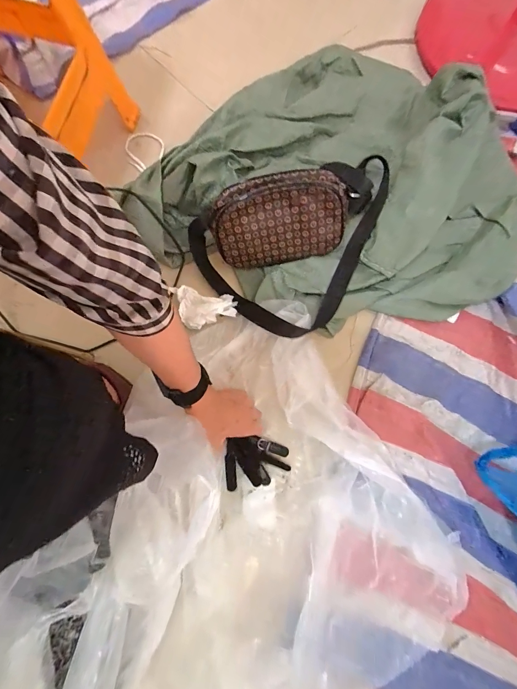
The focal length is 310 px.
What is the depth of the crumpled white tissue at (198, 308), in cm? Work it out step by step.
Opposite edges: (177, 311), (237, 311)
Actual size ≈ 10.5 cm
Size in the image = 237 - 177 = 60 px
Distance = focal length · actual size / size in the image = 310 · 10.5 / 60 = 54.2 cm
